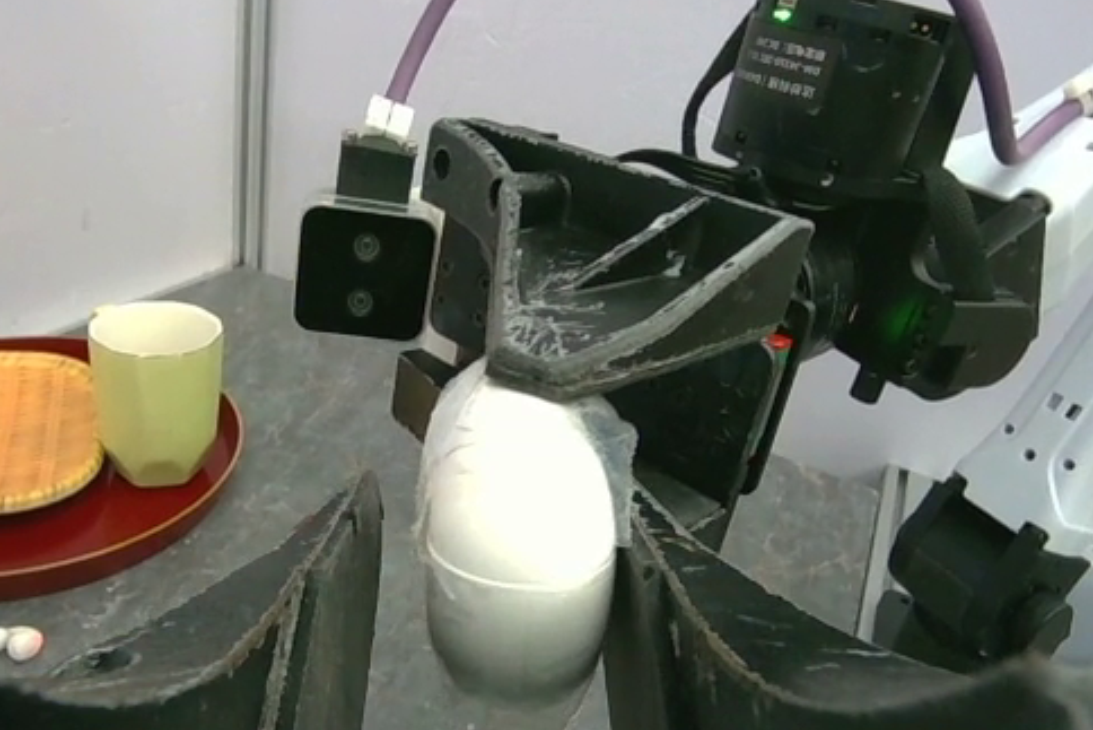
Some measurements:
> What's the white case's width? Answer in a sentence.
The breadth of the white case is about 29 mm.
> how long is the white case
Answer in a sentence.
The overall length of the white case works out to 42 mm.
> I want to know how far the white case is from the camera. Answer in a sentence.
Relative to the camera, the white case sits at a depth of 117 mm.
